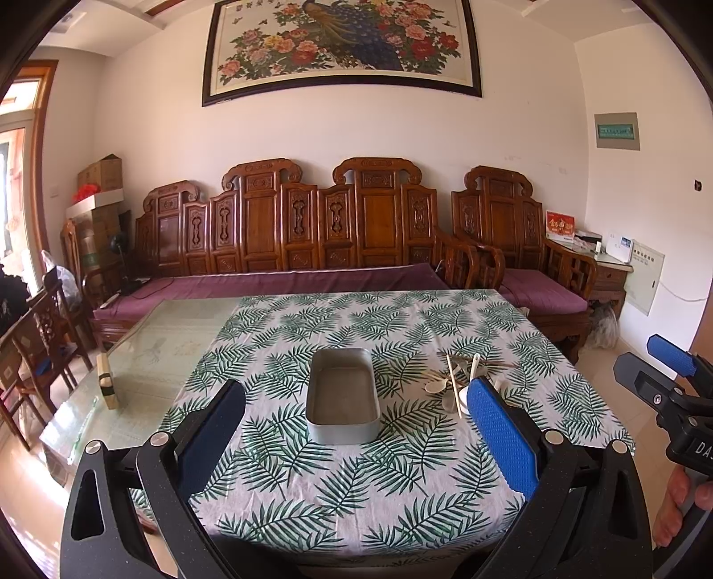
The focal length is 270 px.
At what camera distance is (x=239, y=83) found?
1.21m

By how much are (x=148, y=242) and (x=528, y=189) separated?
2.69m

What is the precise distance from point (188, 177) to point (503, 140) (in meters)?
2.12

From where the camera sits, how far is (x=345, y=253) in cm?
157.7

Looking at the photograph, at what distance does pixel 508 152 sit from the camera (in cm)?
141.8

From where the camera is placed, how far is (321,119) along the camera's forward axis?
136.7 centimetres

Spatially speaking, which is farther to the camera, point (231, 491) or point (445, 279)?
point (445, 279)

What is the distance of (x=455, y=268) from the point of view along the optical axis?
1245mm

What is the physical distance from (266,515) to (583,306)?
1536 mm

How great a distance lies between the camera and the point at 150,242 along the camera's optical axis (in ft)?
5.03

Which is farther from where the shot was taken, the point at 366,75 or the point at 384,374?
the point at 366,75

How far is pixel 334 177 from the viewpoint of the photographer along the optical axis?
1.48 meters

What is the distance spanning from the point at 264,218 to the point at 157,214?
86.4cm

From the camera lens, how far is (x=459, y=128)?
137.7 centimetres

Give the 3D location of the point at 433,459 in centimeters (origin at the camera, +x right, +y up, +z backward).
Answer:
(12.5, -25.2, -37.8)

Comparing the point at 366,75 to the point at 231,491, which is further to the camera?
the point at 366,75

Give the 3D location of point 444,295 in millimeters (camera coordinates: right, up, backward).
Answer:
(318, 26, -944)
